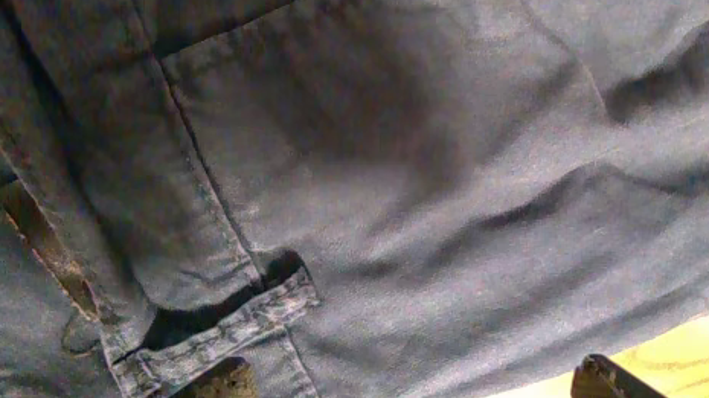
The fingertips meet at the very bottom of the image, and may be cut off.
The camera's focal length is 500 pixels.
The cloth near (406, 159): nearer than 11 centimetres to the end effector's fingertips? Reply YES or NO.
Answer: YES.
